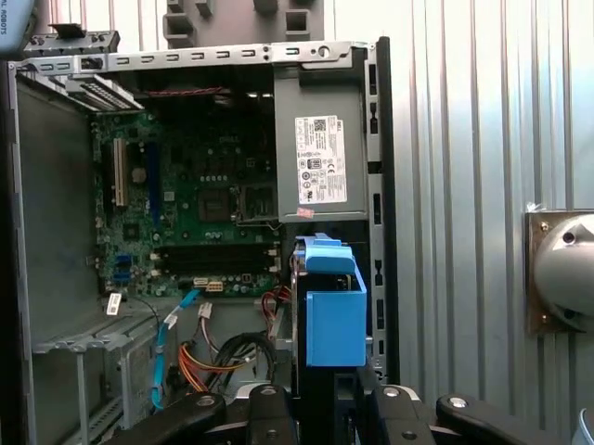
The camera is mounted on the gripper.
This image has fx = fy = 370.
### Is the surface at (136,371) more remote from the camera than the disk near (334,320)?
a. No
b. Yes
b

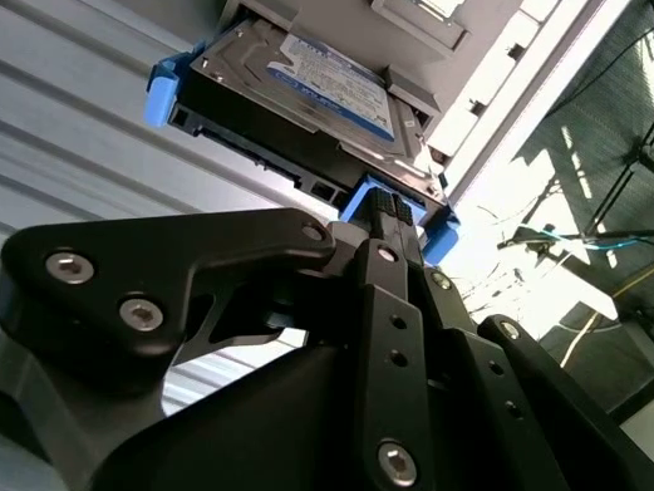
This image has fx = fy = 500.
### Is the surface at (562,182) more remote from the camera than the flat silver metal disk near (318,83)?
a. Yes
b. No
a

